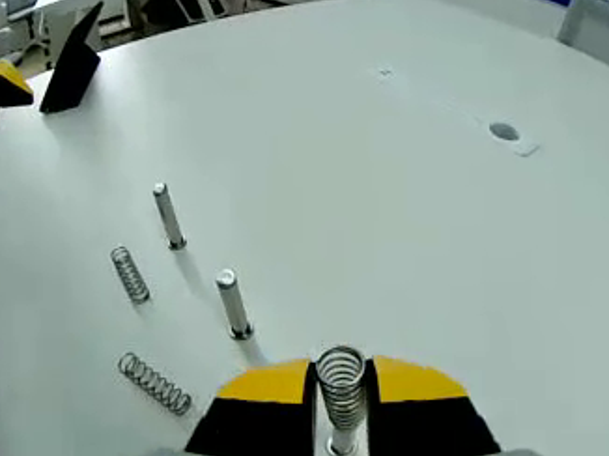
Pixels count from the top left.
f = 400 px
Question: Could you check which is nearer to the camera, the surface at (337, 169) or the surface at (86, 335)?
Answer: the surface at (86, 335)

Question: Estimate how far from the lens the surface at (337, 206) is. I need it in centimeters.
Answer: ~34.4 cm

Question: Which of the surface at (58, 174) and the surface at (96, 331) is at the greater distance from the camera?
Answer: the surface at (58, 174)

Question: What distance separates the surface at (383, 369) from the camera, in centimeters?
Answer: ~10.2 cm

